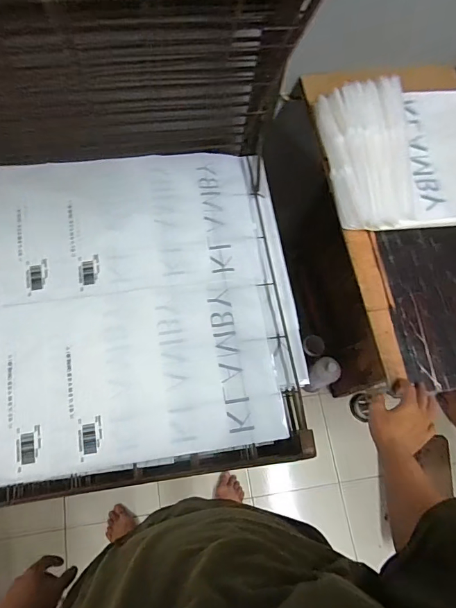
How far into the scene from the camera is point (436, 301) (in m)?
0.759

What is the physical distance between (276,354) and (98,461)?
1.173 ft

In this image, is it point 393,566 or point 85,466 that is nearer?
point 393,566

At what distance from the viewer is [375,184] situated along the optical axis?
796 mm

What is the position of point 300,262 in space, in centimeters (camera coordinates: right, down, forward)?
(26.4, -15.1, 152.4)

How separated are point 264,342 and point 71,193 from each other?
18.88 inches

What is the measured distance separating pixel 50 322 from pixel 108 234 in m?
0.204

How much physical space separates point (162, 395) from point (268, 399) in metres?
0.181

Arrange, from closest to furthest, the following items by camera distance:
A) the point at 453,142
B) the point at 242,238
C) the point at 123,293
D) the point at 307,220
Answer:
1. the point at 123,293
2. the point at 242,238
3. the point at 453,142
4. the point at 307,220

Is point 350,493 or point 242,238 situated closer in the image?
point 242,238

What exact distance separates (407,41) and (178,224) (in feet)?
3.613

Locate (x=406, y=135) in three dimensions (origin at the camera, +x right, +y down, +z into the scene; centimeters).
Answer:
(34.4, -32.5, 82.5)

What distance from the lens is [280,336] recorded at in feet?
2.487

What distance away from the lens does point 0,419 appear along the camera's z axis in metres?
0.640

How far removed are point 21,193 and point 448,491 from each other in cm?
145.2

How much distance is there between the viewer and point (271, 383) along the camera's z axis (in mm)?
703

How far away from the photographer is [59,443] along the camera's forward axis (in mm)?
639

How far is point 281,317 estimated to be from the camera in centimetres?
74.6

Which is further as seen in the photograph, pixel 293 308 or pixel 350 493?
pixel 350 493

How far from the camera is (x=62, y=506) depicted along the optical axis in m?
1.234

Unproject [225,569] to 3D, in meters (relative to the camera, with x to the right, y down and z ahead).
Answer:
(-0.002, 0.210, 0.311)

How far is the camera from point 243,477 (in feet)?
4.358

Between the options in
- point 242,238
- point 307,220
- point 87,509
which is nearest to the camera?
point 242,238
